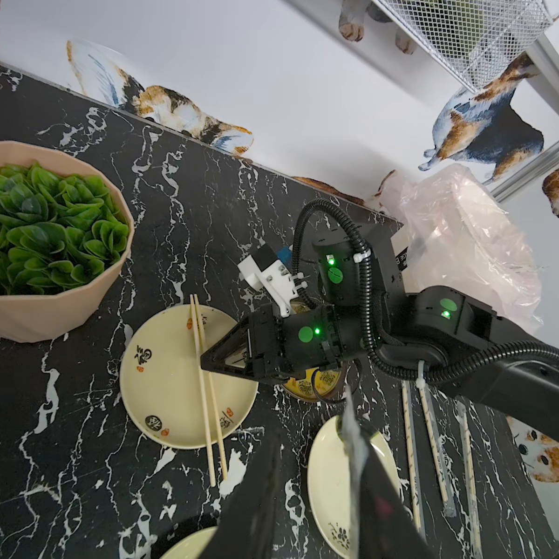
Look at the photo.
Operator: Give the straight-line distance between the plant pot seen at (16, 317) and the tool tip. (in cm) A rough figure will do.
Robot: 26
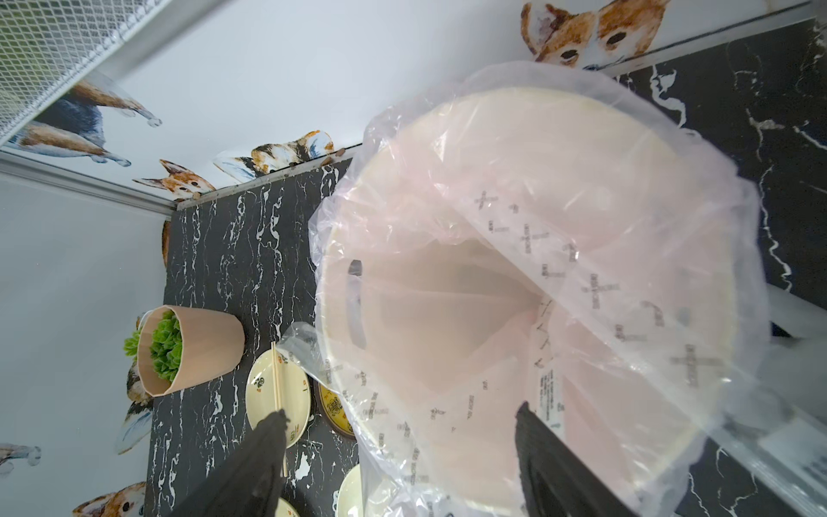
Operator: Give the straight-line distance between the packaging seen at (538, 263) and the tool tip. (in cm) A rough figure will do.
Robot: 10
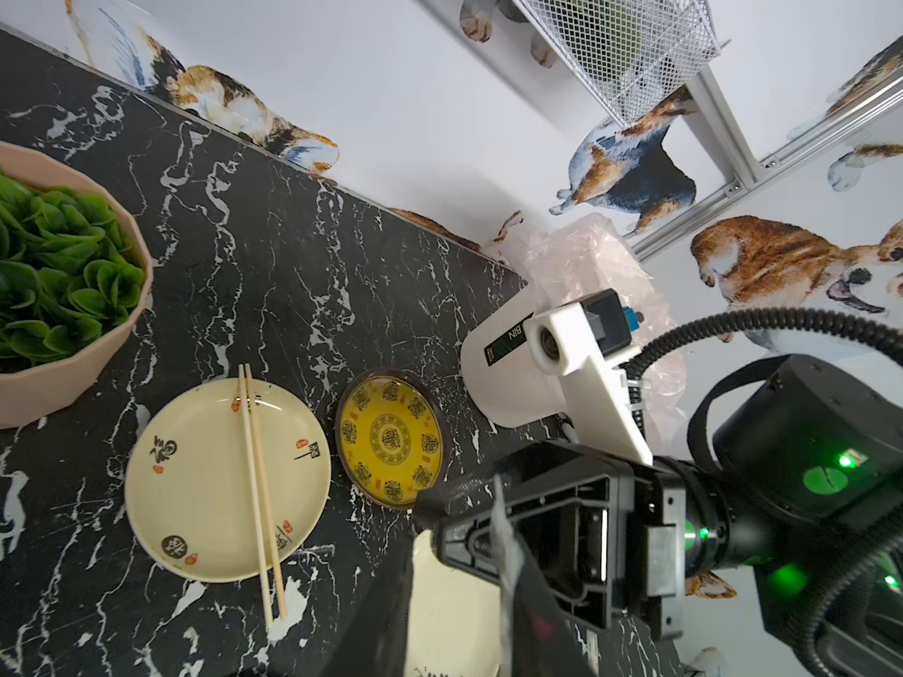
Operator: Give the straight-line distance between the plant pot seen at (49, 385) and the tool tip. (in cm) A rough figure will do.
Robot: 25
